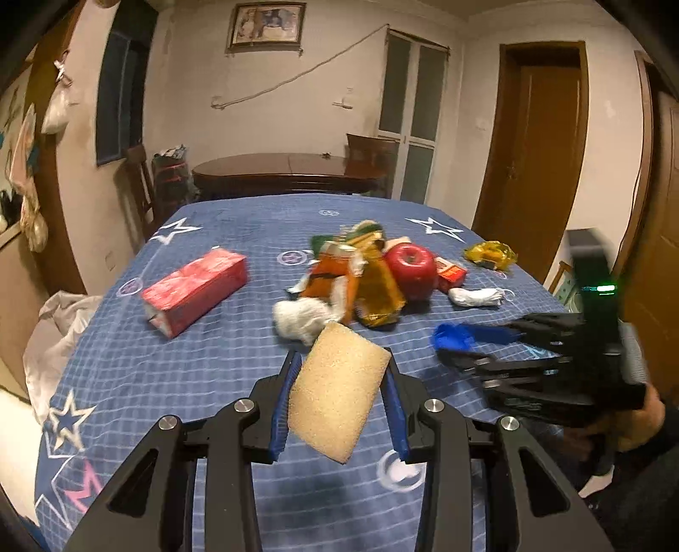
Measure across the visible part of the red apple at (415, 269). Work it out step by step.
Real size ≈ 7.5 cm
Edge pixels: (402, 243), (429, 296)
Apparent size = √((429 - 402)² + (296 - 243)²) = 59 px
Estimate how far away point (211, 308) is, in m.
0.280
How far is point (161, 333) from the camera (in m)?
0.234
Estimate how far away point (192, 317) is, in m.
0.253
